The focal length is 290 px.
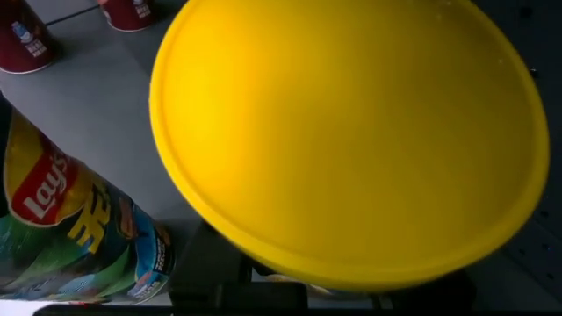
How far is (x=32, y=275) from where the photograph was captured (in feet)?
0.358

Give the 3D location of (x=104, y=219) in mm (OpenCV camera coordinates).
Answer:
(-83, 29, 136)

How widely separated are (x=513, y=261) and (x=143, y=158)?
0.351m

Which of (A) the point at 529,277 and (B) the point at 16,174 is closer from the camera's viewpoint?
(B) the point at 16,174

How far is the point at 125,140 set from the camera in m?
0.290

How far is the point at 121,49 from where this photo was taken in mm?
353

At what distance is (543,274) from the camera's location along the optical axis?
0.237m

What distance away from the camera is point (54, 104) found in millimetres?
305

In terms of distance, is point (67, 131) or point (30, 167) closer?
point (30, 167)

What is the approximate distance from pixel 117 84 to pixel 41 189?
10.45 inches

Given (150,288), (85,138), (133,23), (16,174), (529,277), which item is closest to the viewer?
(16,174)

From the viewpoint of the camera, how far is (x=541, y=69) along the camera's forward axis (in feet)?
0.552

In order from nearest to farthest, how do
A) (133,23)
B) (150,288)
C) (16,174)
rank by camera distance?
(16,174)
(150,288)
(133,23)

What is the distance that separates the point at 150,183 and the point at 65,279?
147 mm

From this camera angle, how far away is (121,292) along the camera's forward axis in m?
0.174

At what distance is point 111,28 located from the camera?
370mm

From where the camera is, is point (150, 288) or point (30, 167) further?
point (150, 288)

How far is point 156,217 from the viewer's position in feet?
0.832

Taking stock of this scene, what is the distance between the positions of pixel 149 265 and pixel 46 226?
0.098 m

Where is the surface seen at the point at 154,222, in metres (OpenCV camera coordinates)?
(-0.090, 0.046, 0.208)

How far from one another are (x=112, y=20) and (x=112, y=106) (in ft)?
0.392

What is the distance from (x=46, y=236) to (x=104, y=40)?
0.336 meters

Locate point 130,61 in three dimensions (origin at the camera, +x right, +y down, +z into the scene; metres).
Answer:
(-0.179, -0.117, 0.345)
